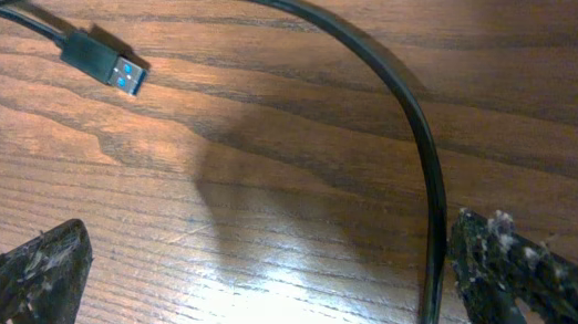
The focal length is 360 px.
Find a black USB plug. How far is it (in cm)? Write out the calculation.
Pixel: (89, 54)
Opposite edges: (94, 78), (111, 49)
Span in pixels = sqrt((111 - 94)^2 + (78 - 49)^2) = 34 px
True span ≈ 1.4 cm
Distance = focal length * true span / span in pixels = 360 * 1.4 / 34 = 14.8 cm
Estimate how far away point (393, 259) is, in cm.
11.4
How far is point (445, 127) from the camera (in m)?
0.114
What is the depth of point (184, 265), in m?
0.135
